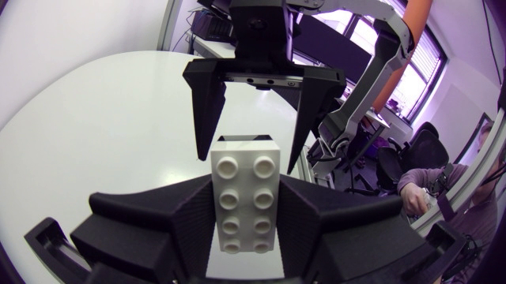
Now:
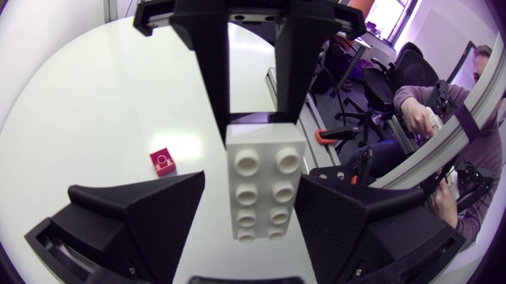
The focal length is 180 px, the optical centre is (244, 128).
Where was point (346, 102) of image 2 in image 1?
[357, 179]
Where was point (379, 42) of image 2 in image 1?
[399, 120]
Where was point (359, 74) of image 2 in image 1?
[374, 152]
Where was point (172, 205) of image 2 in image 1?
on the gripper
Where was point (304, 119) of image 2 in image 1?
hidden
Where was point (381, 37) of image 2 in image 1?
[401, 115]
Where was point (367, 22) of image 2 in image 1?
[389, 99]
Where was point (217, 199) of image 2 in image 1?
hidden
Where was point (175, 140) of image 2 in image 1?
hidden
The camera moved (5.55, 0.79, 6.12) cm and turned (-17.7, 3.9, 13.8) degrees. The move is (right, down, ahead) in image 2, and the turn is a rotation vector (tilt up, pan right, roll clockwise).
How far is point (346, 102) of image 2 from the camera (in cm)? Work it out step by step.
In image 1: (357, 179)
Lens distortion: too large to triangulate
Depth by eye ≈ 169.3 cm
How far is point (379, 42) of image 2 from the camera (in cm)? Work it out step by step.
In image 1: (399, 120)
Lens distortion: too large to triangulate
Depth by eye ≈ 212.3 cm
